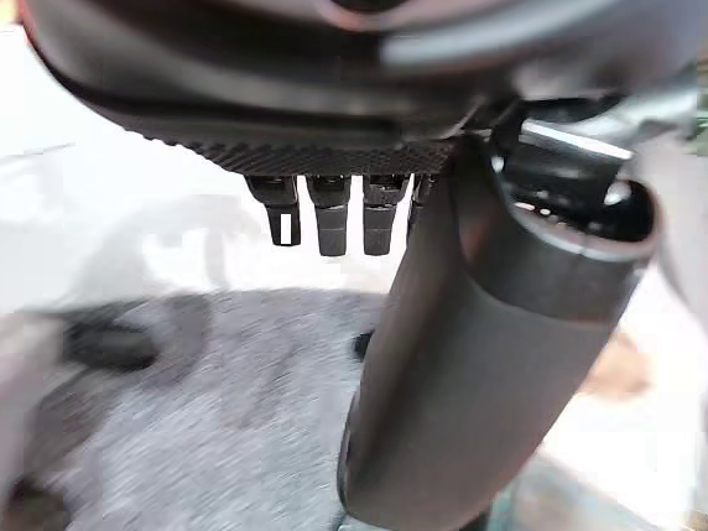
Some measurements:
From the camera's viewpoint, the closer of the point at (608, 426) and the point at (217, 499) is the point at (608, 426).
The straight-line distance between the point at (582, 160) and the point at (64, 461) is 0.69 m.
Comparing how far the point at (582, 160) and the point at (64, 461) are from the camera, the farther is the point at (64, 461).
The Euclidean distance from the point at (469, 317) to the point at (583, 176) measures 0.03 m.
